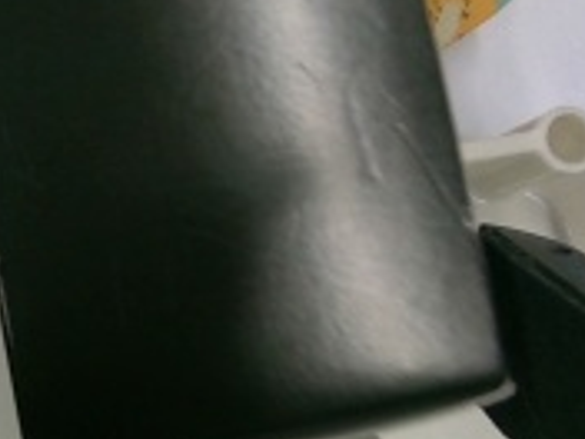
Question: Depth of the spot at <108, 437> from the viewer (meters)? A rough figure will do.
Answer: 0.09 meters.

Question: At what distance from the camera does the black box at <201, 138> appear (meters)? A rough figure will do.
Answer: 0.09 meters.

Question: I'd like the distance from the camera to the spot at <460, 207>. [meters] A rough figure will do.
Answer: 0.10 meters.

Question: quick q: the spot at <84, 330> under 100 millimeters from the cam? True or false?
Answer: True.

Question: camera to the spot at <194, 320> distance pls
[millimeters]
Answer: 88 millimeters.

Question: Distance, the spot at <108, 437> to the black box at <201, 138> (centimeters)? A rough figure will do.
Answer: 4 centimeters.

